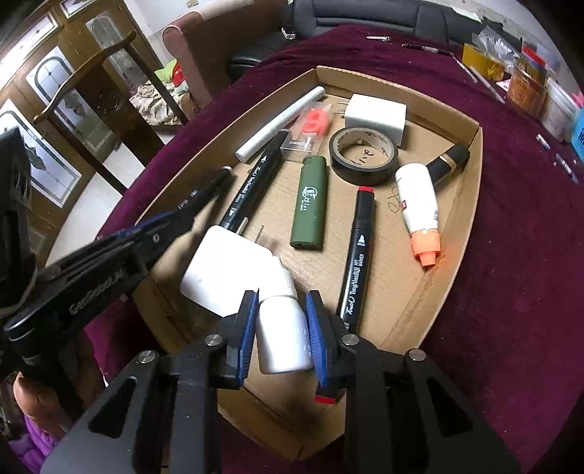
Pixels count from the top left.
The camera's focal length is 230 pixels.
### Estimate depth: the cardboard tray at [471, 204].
about 10.6 cm

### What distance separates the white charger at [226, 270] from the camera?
about 12.8 cm

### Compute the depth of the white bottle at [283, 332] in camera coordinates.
about 9.4 cm

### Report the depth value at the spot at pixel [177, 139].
about 25.3 cm

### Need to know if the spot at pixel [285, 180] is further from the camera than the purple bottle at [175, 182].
I can't spot any purple bottle.

